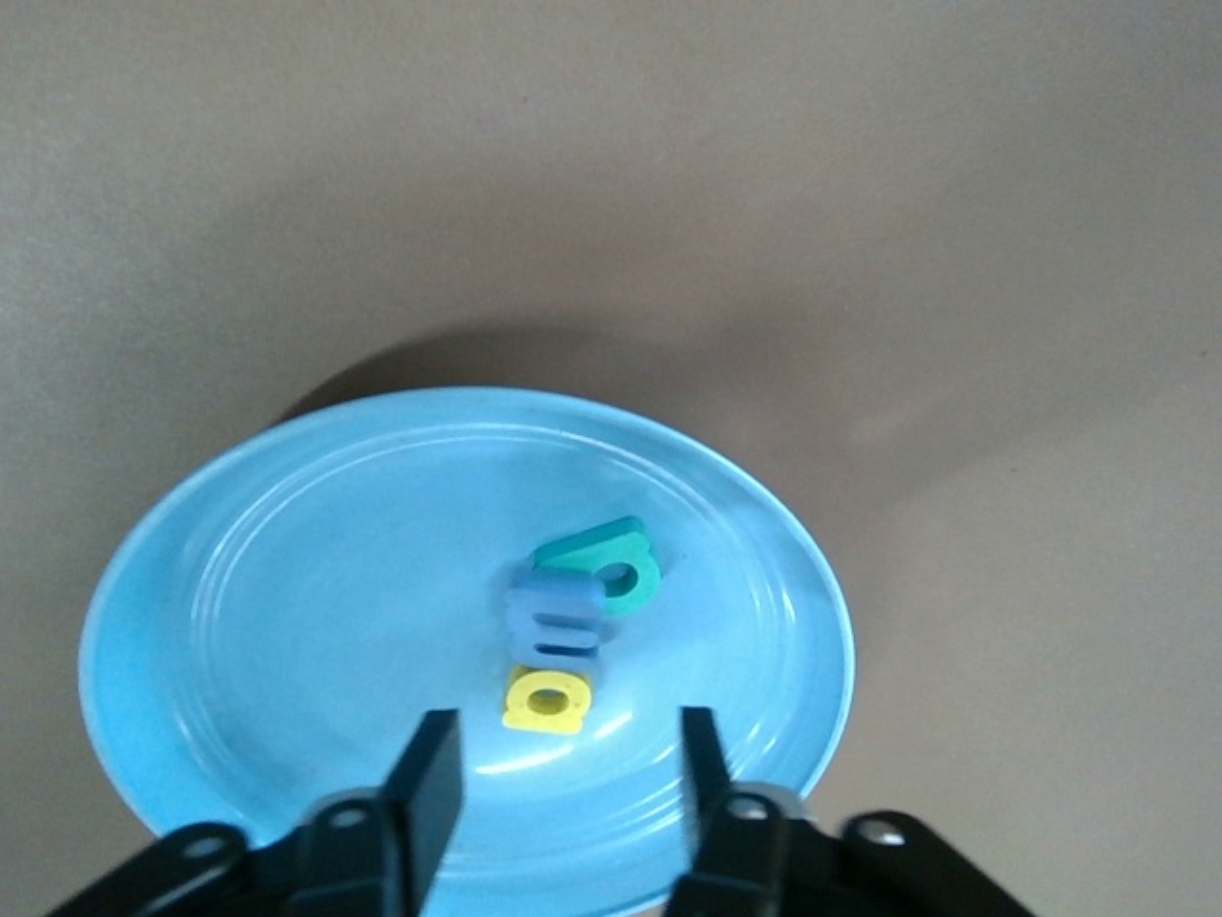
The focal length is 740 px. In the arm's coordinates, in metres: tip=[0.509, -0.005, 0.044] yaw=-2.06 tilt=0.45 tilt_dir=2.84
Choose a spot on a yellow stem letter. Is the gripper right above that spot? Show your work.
Yellow stem letter: pixel (545, 696)
Going straight down, the gripper lands at: (564, 619)
Error right in the picture ≈ -0.007 m
Error up in the picture ≈ -0.031 m
Picture right, in the arm's axes = (cos(yaw), sin(yaw)) = (cos(-2.06), sin(-2.06)) = (-0.470, -0.883)
Picture up, in the arm's axes = (-sin(yaw), cos(yaw)) = (0.883, -0.470)
Move = error right * picture right + error up * picture up = -0.007 * (-0.470, -0.883) + (-0.031) * (0.883, -0.470) = (-0.024, 0.021) m
New position = tip + move = (0.509, -0.005) + (-0.024, 0.021) = (0.485, 0.016) m
Distance to move = sqrt((-0.024)^2 + 0.021^2) = 0.032 m
Lined up (within 0.02 m)? 0.032 >= 0.02, so no
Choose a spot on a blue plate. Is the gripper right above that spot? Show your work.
Blue plate: pixel (287, 593)
Going straight down, the gripper lands at: (564, 619)
Error right in the picture ≈ -0.071 m
Error up in the picture ≈ 0.013 m
Picture right, in the arm's axes = (cos(yaw), sin(yaw)) = (cos(-2.06), sin(-2.06)) = (-0.470, -0.883)
Picture up, in the arm's axes = (-sin(yaw), cos(yaw)) = (0.883, -0.470)
Move = error right * picture right + error up * picture up = -0.071 * (-0.470, -0.883) + 0.013 * (0.883, -0.470) = (0.045, 0.057) m
New position = tip + move = (0.509, -0.005) + (0.045, 0.057) = (0.554, 0.052) m
Distance to move = sqrt(0.045^2 + 0.057^2) = 0.073 m
Lined up (within 0.02 m)? 0.073 >= 0.02, so no
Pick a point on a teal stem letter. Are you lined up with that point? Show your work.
Teal stem letter: pixel (608, 566)
Going straight down, the gripper lands at: (564, 619)
Error right in the picture ≈ 0.013 m
Error up in the picture ≈ 0.015 m
Picture right, in the arm's axes = (cos(yaw), sin(yaw)) = (cos(-2.06), sin(-2.06)) = (-0.470, -0.883)
Picture up, in the arm's axes = (-sin(yaw), cos(yaw)) = (0.883, -0.470)
Move = error right * picture right + error up * picture up = 0.013 * (-0.470, -0.883) + 0.015 * (0.883, -0.470) = (0.007, -0.019) m
New position = tip + move = (0.509, -0.005) + (0.007, -0.019) = (0.516, -0.024) m
Distance to move = sqrt(0.007^2 + (-0.019)^2) = 0.02025 m
Lined up (within 0.02 m)? 0.02025 >= 0.02, so no
